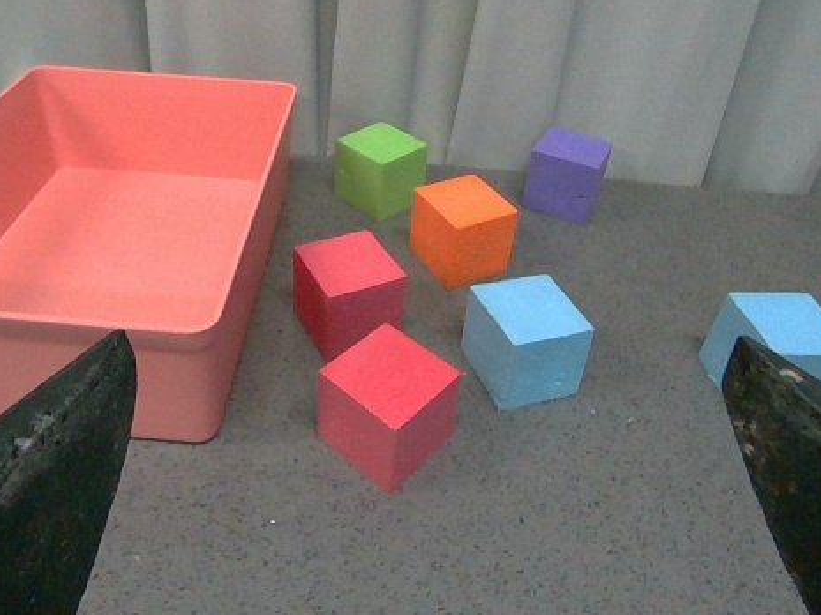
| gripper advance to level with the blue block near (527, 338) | 0.261 meters. |
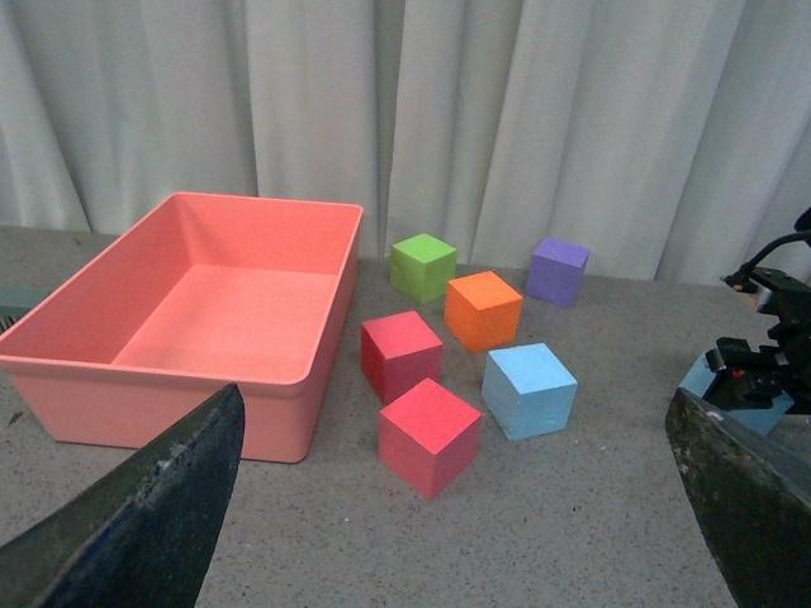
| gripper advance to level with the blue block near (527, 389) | 0.260 meters. |
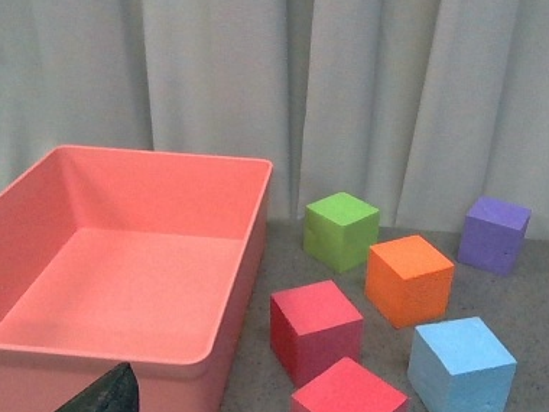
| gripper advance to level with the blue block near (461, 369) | 0.260 meters. |
